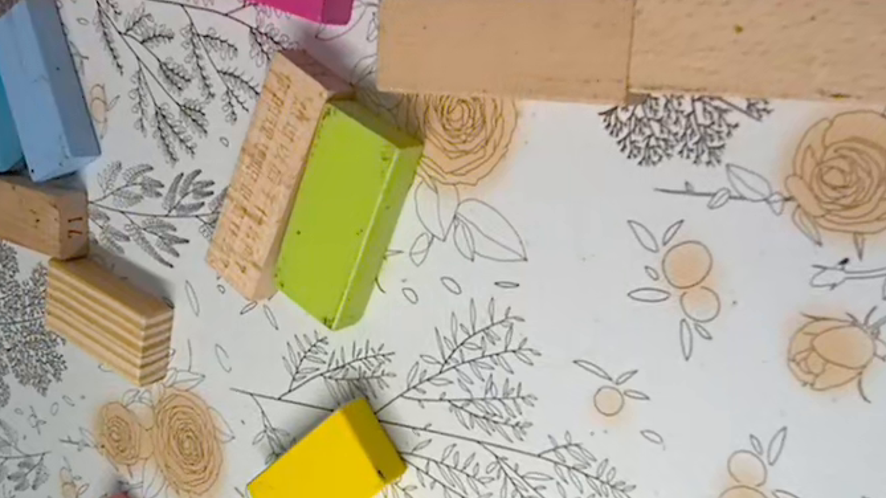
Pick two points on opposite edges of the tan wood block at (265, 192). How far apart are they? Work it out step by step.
True size ≈ 7.7 cm
Opposite edges: (231, 284), (317, 59)
Apparent size = √((317 - 231)² + (284 - 59)²) = 241 px
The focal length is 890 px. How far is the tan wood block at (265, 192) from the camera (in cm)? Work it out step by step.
Distance = focal length · true size / apparent size = 890 · 7.7 / 241 = 28.4 cm
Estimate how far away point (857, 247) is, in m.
0.207
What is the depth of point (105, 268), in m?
0.368
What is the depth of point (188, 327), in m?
0.346
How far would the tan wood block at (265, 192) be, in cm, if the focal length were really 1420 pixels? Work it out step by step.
Distance = focal length · true size / apparent size = 1420 · 7.7 / 241 = 45.4 cm
